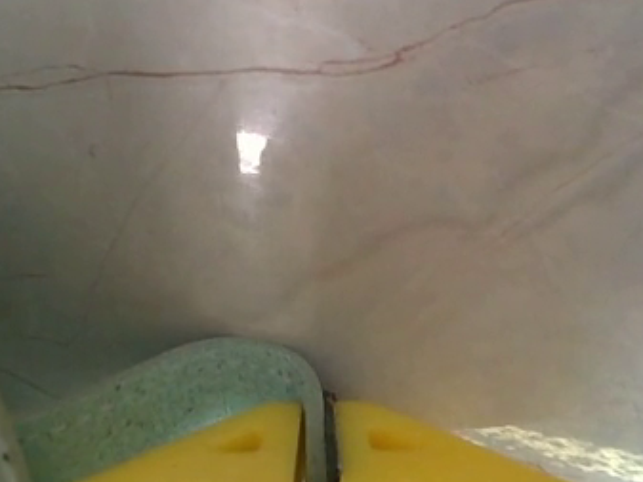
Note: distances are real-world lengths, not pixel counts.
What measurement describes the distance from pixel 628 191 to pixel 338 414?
39 mm

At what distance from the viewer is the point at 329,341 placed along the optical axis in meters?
0.09

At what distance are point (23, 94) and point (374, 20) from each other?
42 millimetres

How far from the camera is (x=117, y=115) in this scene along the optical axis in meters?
0.08

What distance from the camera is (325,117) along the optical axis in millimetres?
75

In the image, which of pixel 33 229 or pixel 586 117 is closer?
pixel 586 117

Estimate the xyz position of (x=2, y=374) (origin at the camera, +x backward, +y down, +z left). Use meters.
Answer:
(-0.113, 0.020, 0.047)

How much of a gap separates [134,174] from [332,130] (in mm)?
25

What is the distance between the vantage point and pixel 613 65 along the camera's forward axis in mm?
65

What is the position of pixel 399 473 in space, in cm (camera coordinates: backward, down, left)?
(-7.4, 2.2, -0.7)

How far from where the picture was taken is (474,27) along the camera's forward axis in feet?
0.22

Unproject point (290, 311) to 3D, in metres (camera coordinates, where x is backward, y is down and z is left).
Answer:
(-0.091, 0.008, 0.004)

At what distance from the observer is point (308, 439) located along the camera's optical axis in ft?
0.28

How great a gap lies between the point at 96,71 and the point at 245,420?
4.2 cm

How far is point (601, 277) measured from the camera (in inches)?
3.04

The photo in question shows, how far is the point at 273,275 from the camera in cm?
8.8

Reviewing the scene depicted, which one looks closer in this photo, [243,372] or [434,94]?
[434,94]

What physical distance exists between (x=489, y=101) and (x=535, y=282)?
2.1 cm

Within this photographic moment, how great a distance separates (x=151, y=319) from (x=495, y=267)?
0.04 m

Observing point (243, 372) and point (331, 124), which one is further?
point (243, 372)

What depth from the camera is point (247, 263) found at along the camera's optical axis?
3.48 inches
